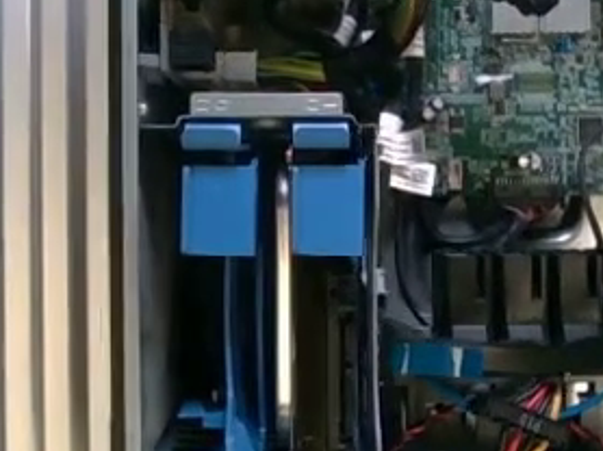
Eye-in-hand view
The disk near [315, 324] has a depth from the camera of 25.8cm.
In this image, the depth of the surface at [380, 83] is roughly 34.5cm.
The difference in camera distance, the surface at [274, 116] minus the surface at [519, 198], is -13.3cm.
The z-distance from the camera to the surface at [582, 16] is 37.1cm.
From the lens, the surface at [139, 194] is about 23.7cm away.
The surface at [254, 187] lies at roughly 25.0cm from the camera.
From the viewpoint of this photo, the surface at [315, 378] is 25.8cm away.
